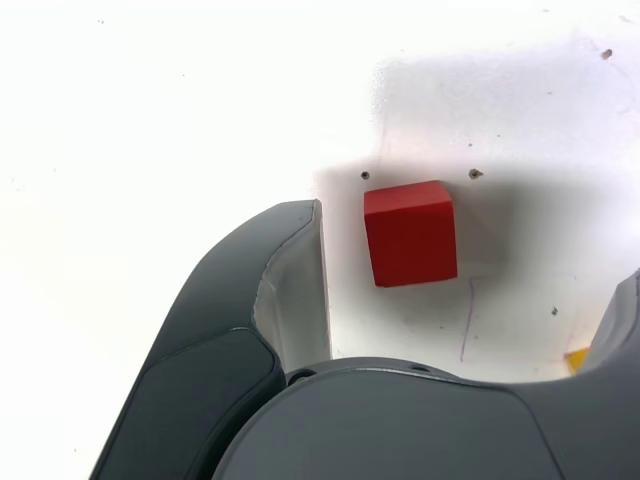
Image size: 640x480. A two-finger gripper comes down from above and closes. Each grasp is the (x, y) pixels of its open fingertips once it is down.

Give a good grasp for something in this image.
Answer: [[349, 233], [466, 217]]

